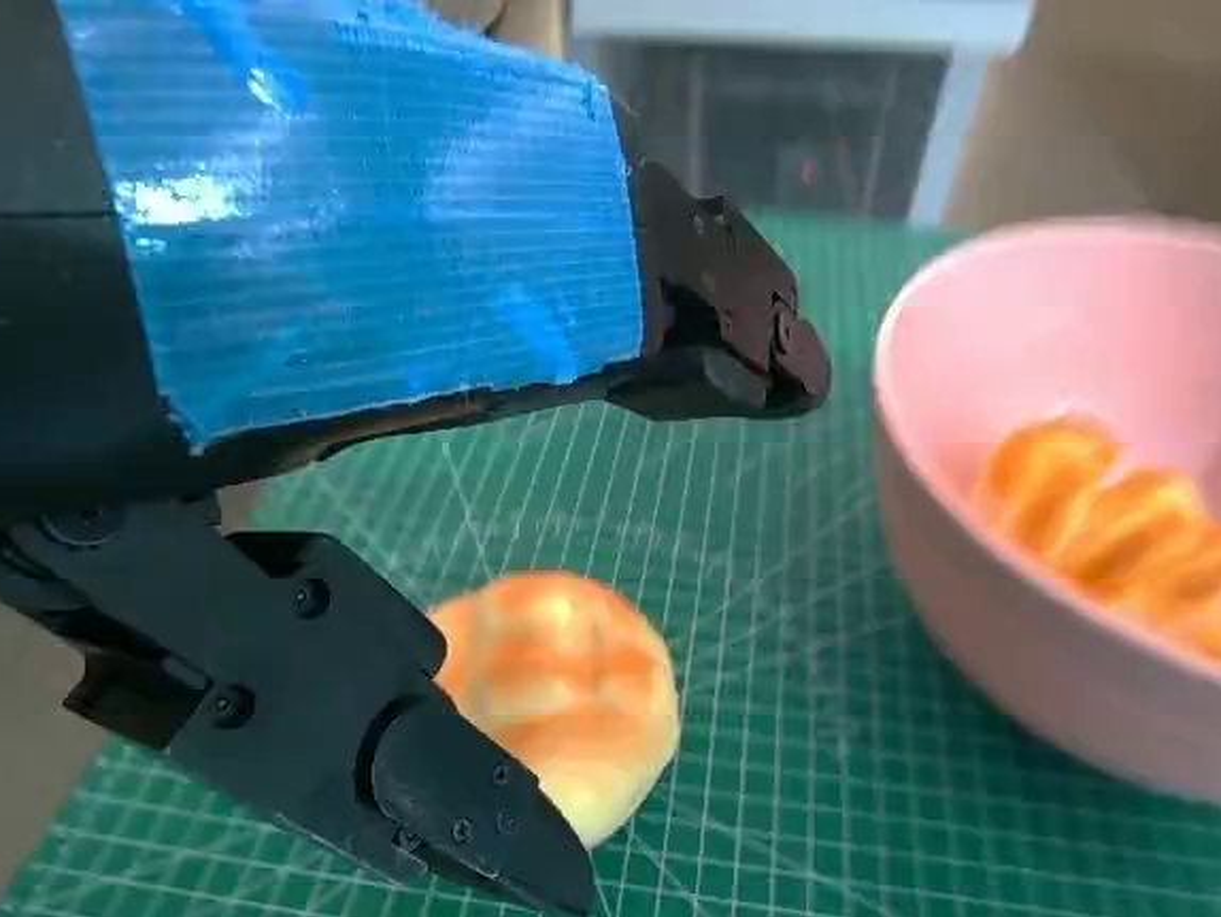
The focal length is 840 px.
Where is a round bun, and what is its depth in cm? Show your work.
Pixel: (554, 669)
Opposite edges: (482, 588), (659, 778)
Size in pixels = √((659 − 482)² + (778 − 588)²) = 260 px
Physical size ≈ 6.6 cm
Distance from the camera = focal length × physical size / size in pixels = 840 × 6.6 / 260 = 21.3 cm
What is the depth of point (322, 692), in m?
0.082
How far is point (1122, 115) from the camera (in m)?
2.348
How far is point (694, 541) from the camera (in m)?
0.298
